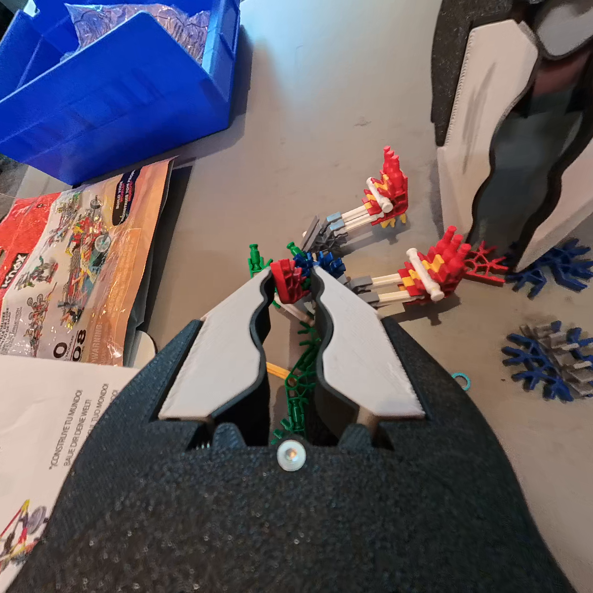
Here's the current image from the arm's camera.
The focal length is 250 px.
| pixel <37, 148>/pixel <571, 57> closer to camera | pixel <571, 57> |
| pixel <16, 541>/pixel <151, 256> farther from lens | pixel <151, 256> |
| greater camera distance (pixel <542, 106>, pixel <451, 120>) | pixel <542, 106> |
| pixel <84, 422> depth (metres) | 0.090 |
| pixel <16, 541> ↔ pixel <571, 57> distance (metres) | 0.274 |
